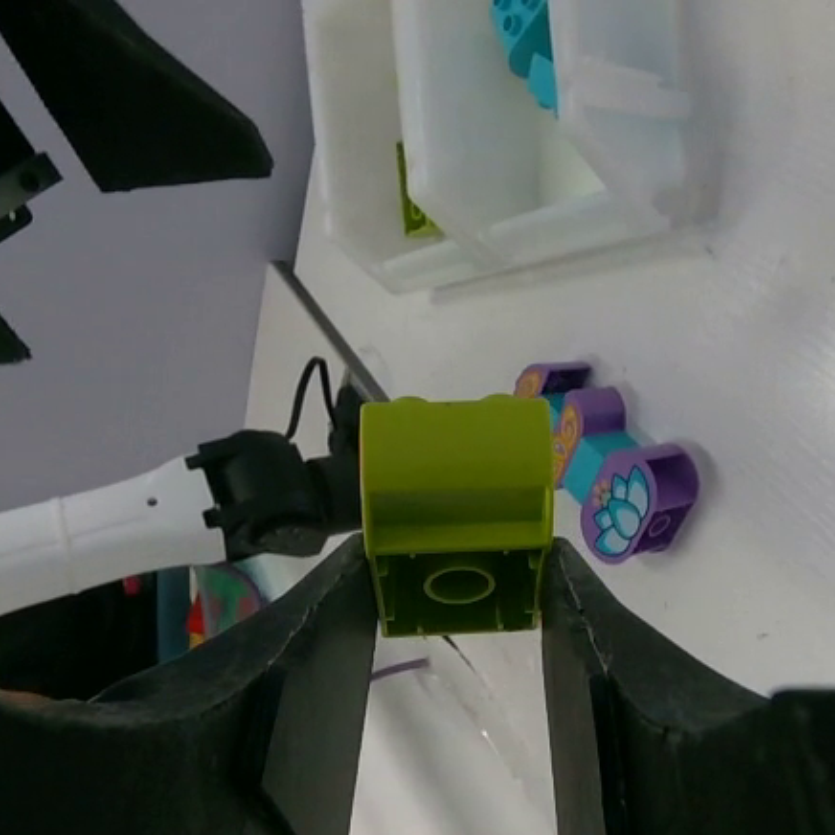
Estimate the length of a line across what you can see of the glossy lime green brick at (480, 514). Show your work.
Real span ≈ 3.1 cm
Opposite edges: (364, 518), (552, 512)
Apparent span = sqrt((552 - 364)^2 + (518 - 512)^2) = 188 px
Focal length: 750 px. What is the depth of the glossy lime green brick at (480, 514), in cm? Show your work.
Depth = focal length * real span / apparent span = 750 * 3.1 / 188 = 12.4 cm
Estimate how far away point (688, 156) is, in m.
0.345
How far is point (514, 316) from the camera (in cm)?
46.7
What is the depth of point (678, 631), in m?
0.390
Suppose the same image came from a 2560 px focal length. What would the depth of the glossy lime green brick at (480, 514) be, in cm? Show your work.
Depth = focal length * real span / apparent span = 2560 * 3.1 / 188 = 42.2 cm
